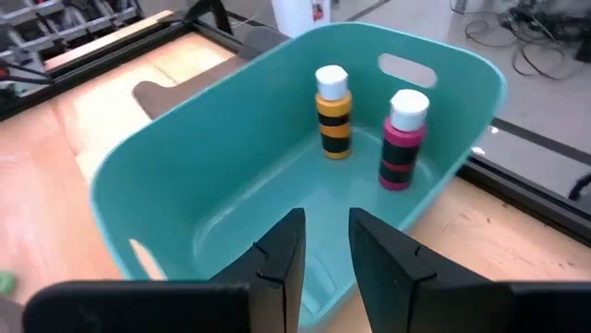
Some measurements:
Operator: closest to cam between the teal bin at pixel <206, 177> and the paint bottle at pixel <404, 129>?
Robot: paint bottle
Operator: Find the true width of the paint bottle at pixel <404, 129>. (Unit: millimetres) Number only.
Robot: 29
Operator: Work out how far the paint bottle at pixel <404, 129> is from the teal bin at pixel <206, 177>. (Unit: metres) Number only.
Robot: 0.182
